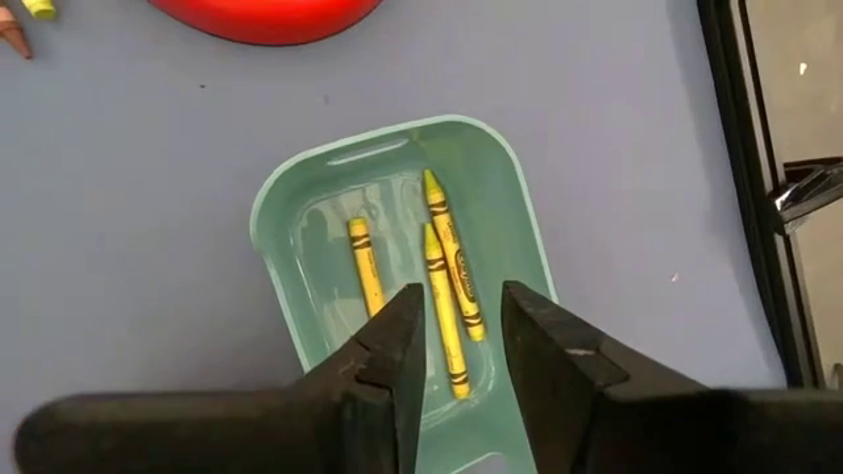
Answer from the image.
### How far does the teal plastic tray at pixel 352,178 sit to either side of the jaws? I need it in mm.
left 43 mm

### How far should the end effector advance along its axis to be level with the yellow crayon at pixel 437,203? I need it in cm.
10.7 cm

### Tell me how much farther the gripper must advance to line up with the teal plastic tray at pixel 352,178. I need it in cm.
10.3 cm

